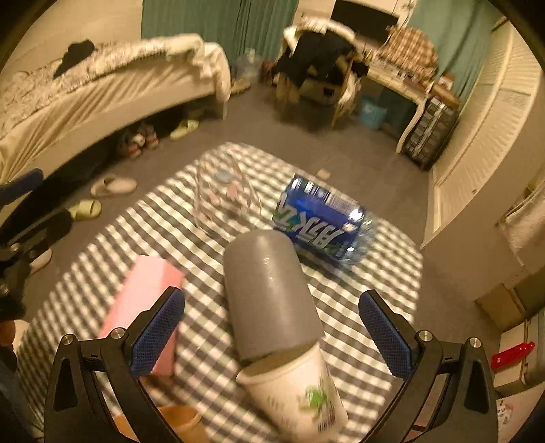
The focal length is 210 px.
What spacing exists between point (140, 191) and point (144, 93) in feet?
1.775

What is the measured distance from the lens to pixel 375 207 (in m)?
1.133

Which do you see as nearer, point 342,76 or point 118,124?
point 118,124

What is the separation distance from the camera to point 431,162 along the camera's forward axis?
1.588 metres

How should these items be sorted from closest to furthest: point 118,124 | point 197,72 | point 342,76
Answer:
point 118,124
point 197,72
point 342,76

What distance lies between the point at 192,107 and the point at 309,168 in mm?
1040

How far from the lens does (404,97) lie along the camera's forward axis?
59.50 inches

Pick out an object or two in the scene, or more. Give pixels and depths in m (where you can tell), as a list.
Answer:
- checked bench (368, 340)
- blue wrapper (320, 218): 0.203 m
- white cup (303, 399): 0.102 m

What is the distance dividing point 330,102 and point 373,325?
2305 millimetres

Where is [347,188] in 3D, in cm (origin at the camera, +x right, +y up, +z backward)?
(44.1, 23.5, -117.5)

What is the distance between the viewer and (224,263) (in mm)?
177

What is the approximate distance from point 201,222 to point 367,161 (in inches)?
60.50

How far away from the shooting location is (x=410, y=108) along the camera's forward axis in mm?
1518

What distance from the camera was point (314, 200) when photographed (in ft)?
0.677

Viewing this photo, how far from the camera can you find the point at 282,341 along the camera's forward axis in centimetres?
12.1

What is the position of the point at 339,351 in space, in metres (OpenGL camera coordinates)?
(0.067, -0.125, -0.180)

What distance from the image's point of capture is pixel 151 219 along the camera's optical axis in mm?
231

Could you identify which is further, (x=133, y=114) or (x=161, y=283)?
(x=133, y=114)
